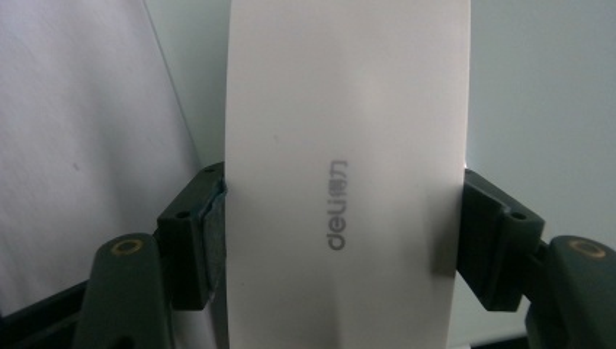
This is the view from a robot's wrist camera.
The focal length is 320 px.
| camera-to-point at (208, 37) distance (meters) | 0.109 |
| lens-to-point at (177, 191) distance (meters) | 0.104 |
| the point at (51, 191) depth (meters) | 0.076 |
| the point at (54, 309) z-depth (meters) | 0.057 |
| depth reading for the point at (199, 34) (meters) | 0.109 |
